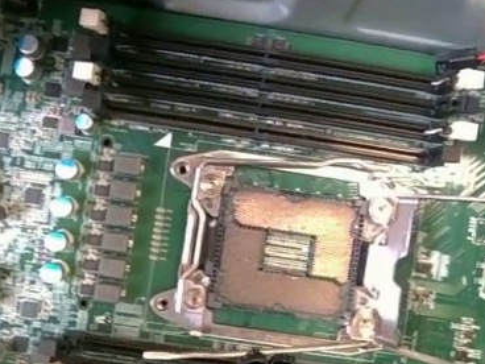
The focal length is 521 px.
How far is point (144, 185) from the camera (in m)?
0.209
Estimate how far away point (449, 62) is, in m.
0.203
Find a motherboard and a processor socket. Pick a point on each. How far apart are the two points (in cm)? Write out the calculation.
Motherboard: at (47, 207), depth ≈ 20.8 cm
Processor socket: at (285, 250), depth ≈ 21.0 cm
Offset in the image plane ≈ 9.7 cm
Depth offset = 21.0 − 20.8 = 0.2 cm
Distance = √(offset in the image plane² + depth offset²) = √(9.7² + 0.2²) = 9.7 cm
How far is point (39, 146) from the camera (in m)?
0.208
